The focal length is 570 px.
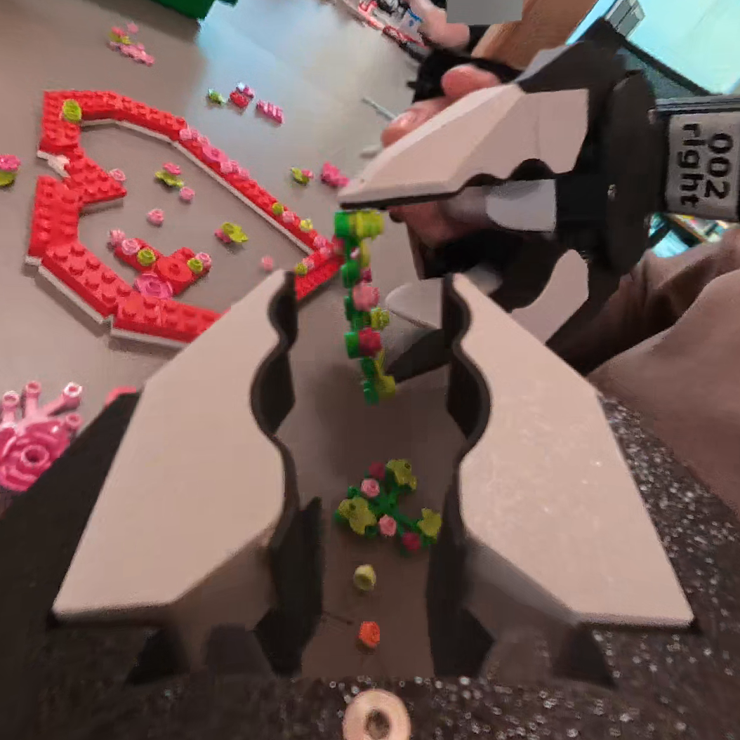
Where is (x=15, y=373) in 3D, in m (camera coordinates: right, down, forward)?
(-0.113, 0.000, 0.180)

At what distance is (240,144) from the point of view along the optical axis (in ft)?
1.294

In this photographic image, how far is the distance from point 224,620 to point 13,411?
13.4 centimetres

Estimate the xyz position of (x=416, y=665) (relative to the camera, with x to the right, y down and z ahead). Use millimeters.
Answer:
(15, 97, 195)

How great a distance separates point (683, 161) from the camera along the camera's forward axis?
0.216 metres

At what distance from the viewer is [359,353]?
137 mm

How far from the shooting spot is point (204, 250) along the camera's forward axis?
282mm

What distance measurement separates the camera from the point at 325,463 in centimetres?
23.2

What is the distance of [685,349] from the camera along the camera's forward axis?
29.6cm

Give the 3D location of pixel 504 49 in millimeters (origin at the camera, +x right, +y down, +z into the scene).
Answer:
(377, -913, 1542)

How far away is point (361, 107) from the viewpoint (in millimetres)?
678

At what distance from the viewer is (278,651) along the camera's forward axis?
6.65 inches

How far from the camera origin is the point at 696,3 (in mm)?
3861
